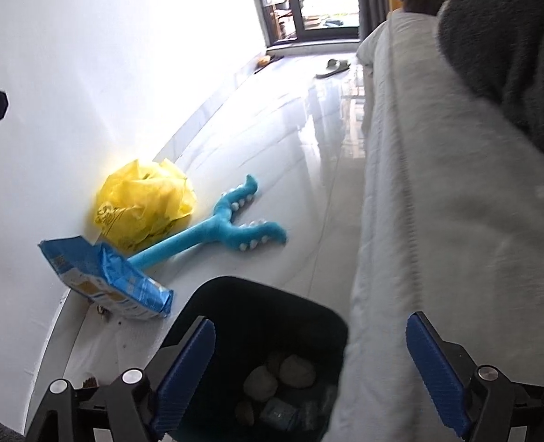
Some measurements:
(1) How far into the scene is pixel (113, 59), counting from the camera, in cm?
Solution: 80.4 centimetres
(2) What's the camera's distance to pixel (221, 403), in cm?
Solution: 43.6 centimetres
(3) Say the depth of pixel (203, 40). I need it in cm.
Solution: 126.0 centimetres
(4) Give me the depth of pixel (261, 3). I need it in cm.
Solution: 168.7 centimetres
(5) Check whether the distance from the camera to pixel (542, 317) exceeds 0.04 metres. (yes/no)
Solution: Yes
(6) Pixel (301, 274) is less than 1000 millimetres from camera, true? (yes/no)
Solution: Yes
